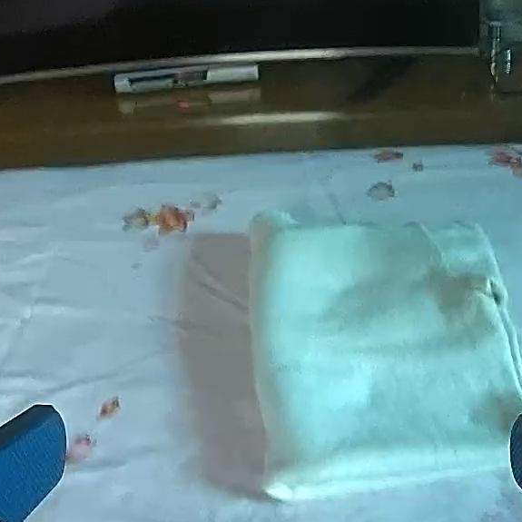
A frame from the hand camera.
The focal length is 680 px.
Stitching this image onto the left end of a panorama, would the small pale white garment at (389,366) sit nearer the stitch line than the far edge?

yes

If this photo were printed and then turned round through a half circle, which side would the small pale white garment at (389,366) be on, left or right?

left

